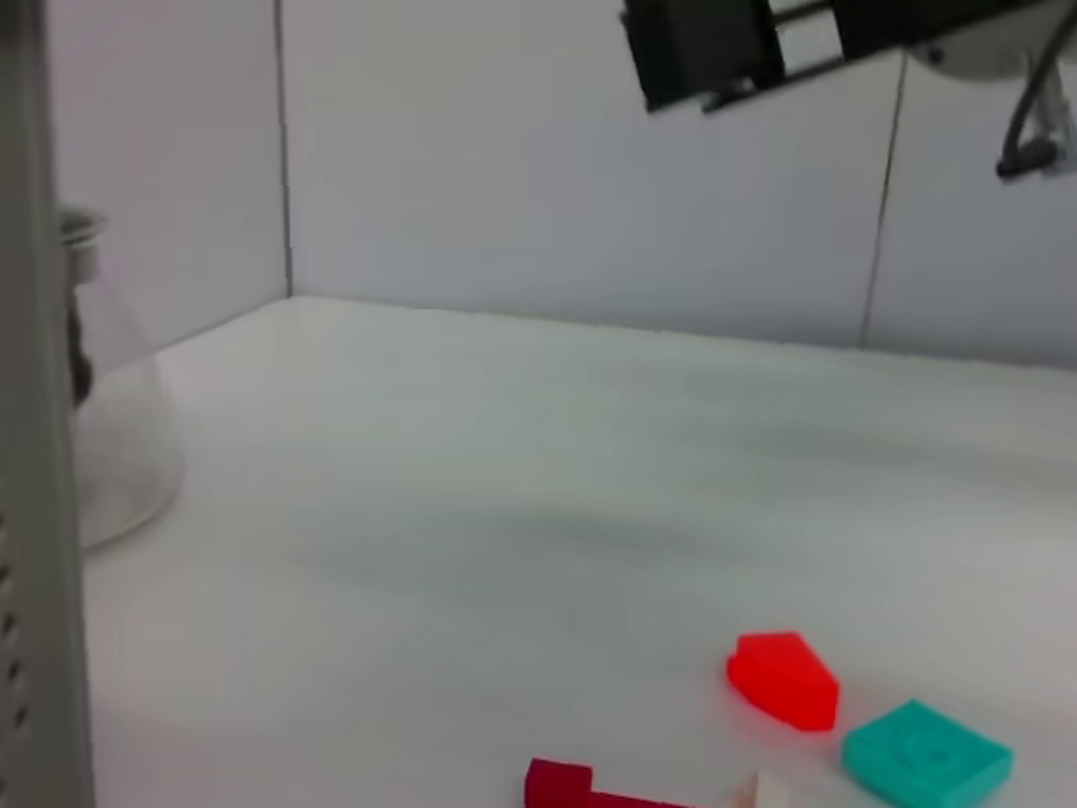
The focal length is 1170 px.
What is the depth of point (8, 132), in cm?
20.8
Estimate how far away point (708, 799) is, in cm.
31.3
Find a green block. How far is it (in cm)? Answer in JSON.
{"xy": [917, 758], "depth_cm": 31.0}
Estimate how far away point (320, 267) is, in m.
0.828
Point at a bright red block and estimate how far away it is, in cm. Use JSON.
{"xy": [780, 675], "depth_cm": 34.6}
